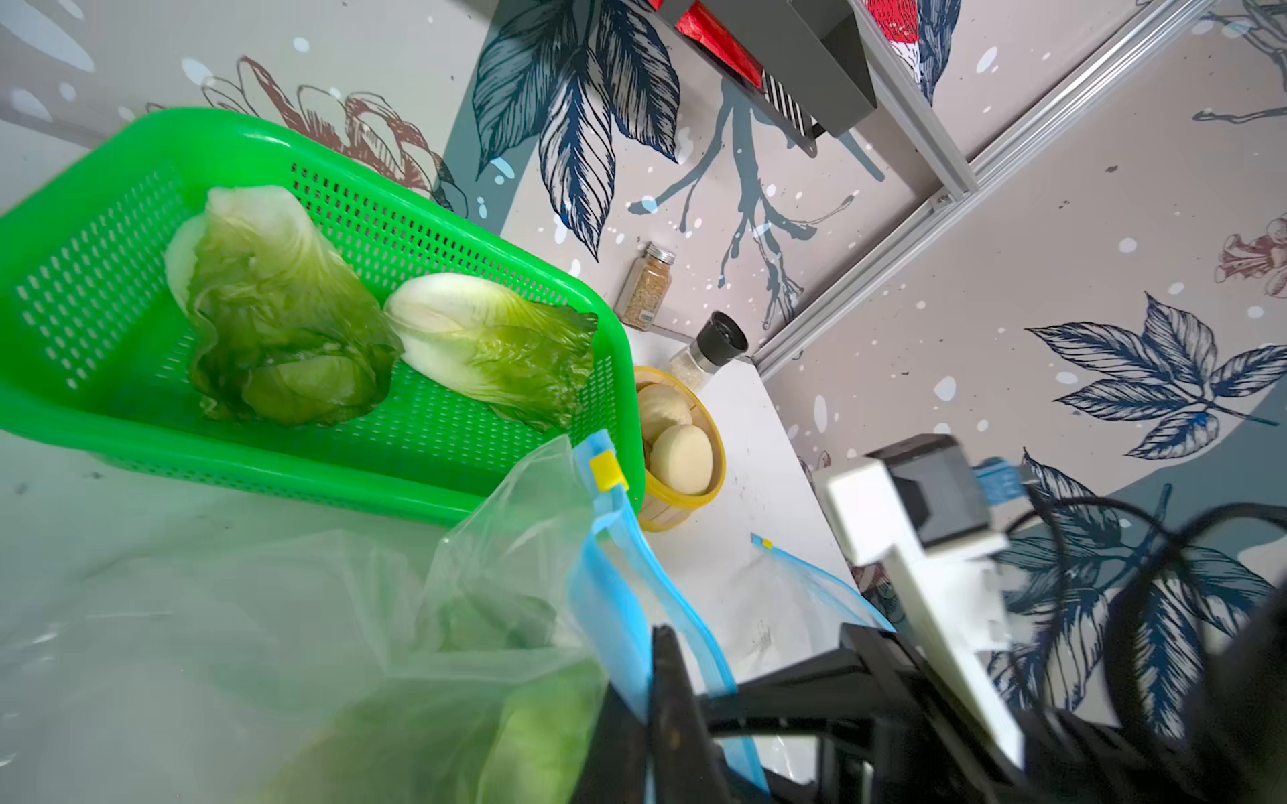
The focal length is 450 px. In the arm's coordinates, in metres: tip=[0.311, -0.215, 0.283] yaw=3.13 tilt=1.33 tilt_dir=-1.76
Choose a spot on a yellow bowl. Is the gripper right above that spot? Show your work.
Yellow bowl: at (667, 506)
Spot straight below the gripper: (346, 800)
Gap right in the picture ≈ 0.195 m
Gap up in the picture ≈ 0.221 m
Picture right, in the arm's axes = (cos(yaw), sin(yaw)) = (cos(3.13), sin(3.13)) = (-1.000, 0.012)
Picture up, in the arm's axes = (-sin(yaw), cos(yaw)) = (-0.012, -1.000)
Move = gap right · picture right + gap up · picture up = 0.195 · (-1.000, 0.012) + 0.221 · (-0.012, -1.000) = (-0.198, -0.219) m
Target = tip + move = (0.311, -0.215) + (-0.198, -0.219) = (0.113, -0.434) m
Length of the move = √((-0.198)² + (-0.219)²) = 0.295 m
Lined up (within 0.02 m)? 0.295 ≥ 0.02, so no
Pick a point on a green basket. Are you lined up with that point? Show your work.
Green basket: at (149, 169)
Spot straight below the gripper: (346, 800)
Gap right in the picture ≈ -0.243 m
Gap up in the picture ≈ 0.253 m
Picture right, in the arm's axes = (cos(yaw), sin(yaw)) = (cos(3.13), sin(3.13)) = (-1.000, 0.012)
Picture up, in the arm's axes = (-sin(yaw), cos(yaw)) = (-0.012, -1.000)
Move = gap right · picture right + gap up · picture up = -0.243 · (-1.000, 0.012) + 0.253 · (-0.012, -1.000) = (0.240, -0.256) m
Target = tip + move = (0.311, -0.215) + (0.240, -0.256) = (0.551, -0.471) m
Length of the move = √(0.240² + (-0.256)²) = 0.351 m
Lined up (within 0.02 m)? 0.351 ≥ 0.02, so no
